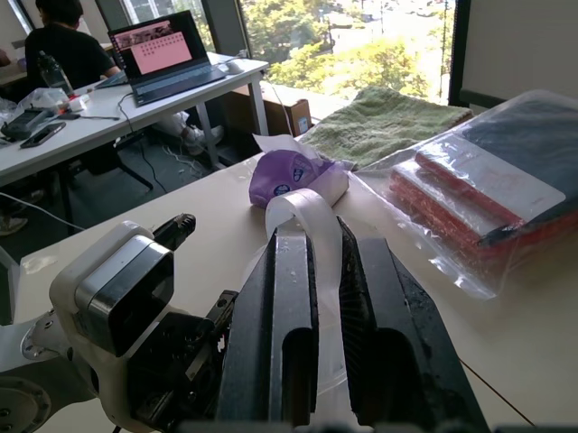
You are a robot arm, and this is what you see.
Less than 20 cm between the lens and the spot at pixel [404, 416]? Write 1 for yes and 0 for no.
1
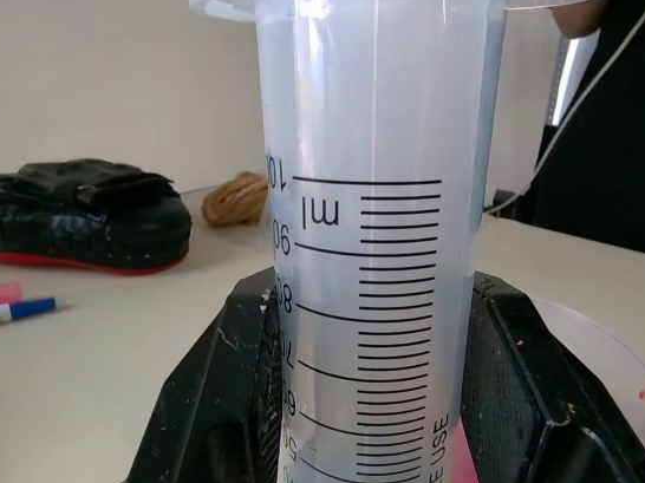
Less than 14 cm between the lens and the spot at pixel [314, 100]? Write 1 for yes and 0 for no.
1
